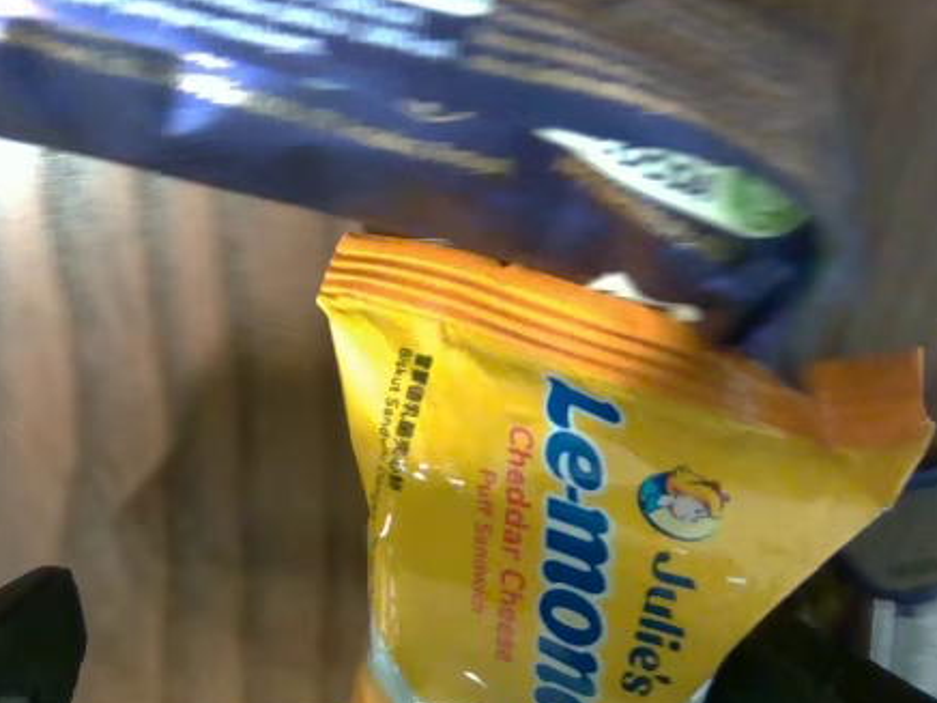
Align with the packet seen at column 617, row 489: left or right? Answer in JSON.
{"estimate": "right"}
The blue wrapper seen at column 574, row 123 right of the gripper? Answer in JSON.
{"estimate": true}
